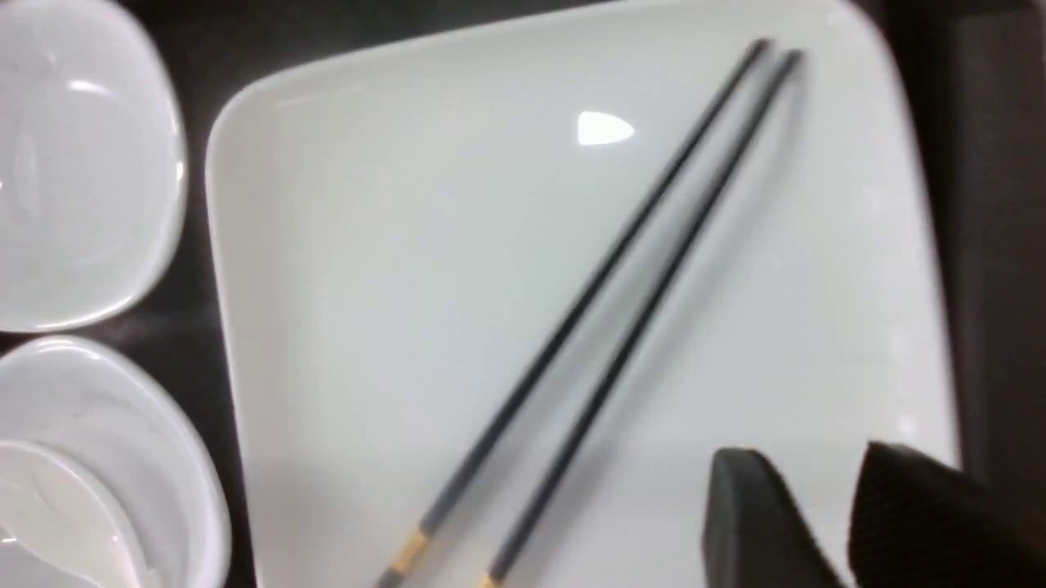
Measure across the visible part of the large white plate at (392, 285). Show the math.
Real size ≈ 24.8 cm
Edge pixels: (226, 351), (937, 270)
Size in the image = √((937 − 226)² + (351 − 270)²) = 716 px
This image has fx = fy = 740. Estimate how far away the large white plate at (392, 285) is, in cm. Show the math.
Depth = focal length × real size / size in the image = 740 × 24.8 / 716 = 25.6 cm
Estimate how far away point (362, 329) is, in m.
0.278
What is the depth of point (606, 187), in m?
0.257
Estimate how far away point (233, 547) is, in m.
0.285
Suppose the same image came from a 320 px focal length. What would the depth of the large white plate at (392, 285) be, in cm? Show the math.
Depth = focal length × real size / size in the image = 320 × 24.8 / 716 = 11.1 cm
